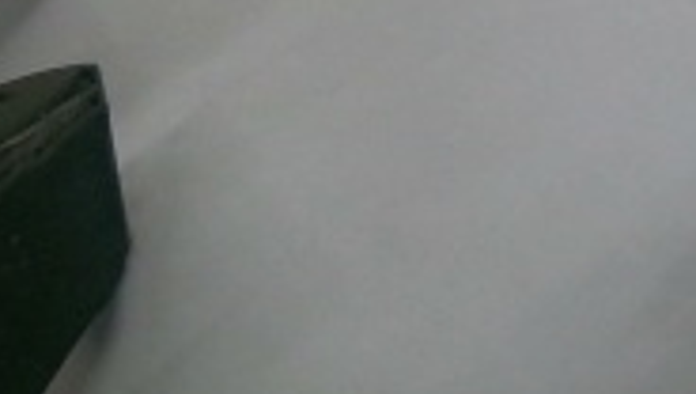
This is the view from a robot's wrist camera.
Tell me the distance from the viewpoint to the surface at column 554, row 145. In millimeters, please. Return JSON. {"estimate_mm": 98}
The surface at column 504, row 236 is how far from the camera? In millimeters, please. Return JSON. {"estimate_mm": 95}
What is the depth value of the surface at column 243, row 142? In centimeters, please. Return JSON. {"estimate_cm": 10.2}
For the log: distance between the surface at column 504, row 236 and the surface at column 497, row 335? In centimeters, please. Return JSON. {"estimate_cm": 1.1}
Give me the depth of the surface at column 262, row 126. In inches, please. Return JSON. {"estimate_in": 4.0}
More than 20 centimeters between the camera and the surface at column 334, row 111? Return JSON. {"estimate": false}
